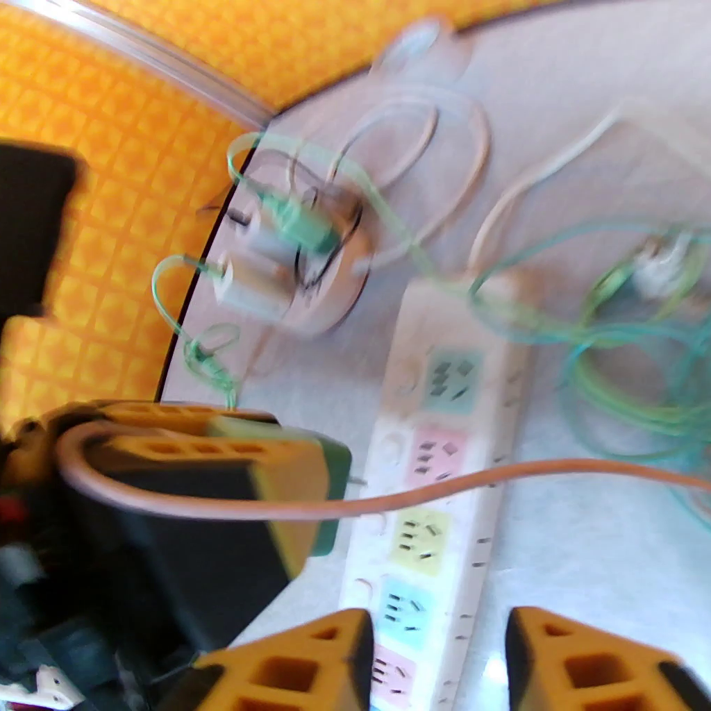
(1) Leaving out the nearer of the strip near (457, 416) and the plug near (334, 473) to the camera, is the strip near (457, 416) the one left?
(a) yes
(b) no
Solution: (a)
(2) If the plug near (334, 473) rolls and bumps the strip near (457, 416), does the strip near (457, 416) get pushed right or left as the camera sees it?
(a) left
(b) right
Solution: (b)
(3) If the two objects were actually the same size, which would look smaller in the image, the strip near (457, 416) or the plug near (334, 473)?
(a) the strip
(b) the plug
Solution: (a)
